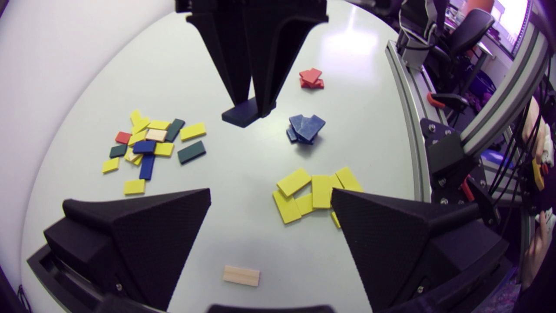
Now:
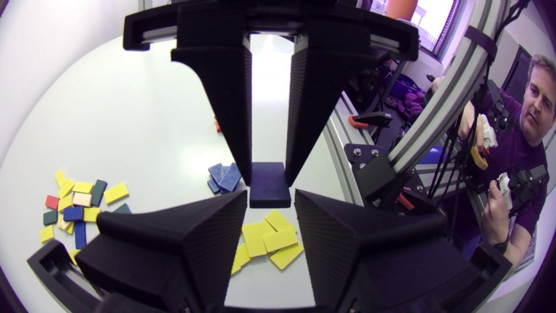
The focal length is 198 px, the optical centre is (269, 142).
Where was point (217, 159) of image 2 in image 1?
[299, 111]
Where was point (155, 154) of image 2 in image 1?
hidden
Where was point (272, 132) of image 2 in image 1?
[353, 95]
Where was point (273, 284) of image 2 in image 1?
[327, 241]
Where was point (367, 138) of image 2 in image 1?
[443, 118]
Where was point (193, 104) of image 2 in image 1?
hidden
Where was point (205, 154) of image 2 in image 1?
[287, 105]
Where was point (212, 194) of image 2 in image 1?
[288, 142]
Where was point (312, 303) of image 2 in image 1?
[357, 272]
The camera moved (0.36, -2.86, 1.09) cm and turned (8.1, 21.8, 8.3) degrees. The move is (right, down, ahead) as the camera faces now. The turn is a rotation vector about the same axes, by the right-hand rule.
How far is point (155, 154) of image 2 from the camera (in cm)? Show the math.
Match in image 1: hidden, so can't triangulate
Depth ~ 27.7 cm
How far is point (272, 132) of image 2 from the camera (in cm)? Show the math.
Match in image 1: (353, 95)
Lens distortion: too large to triangulate
Depth ~ 35.8 cm
